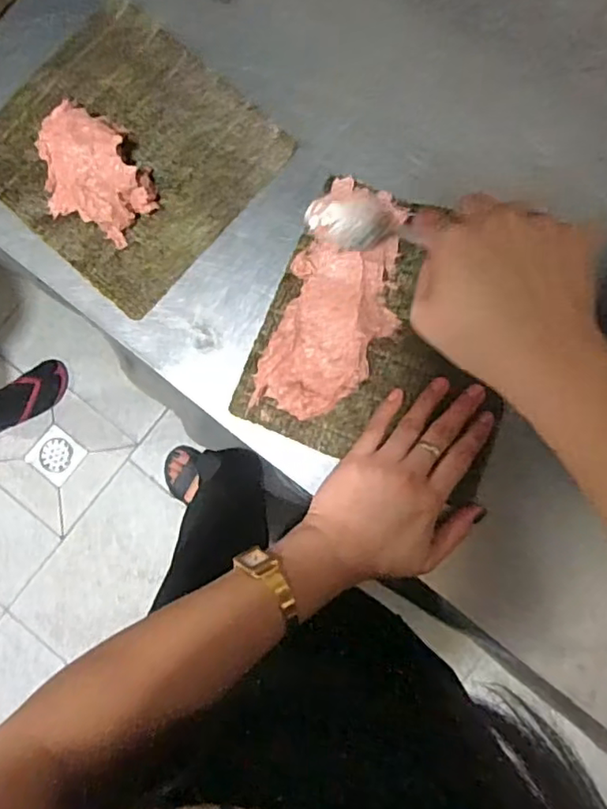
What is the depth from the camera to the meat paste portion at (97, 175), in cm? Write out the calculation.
Opposite edges: (35, 142), (157, 210)
Real size across the view ≈ 10.8 cm
Apparent size = √((157 − 35)² + (210 − 142)²) = 140 px
Focal length ≈ 610 px
Depth = focal length × real size / apparent size = 610 × 10.8 / 140 = 47.1 cm
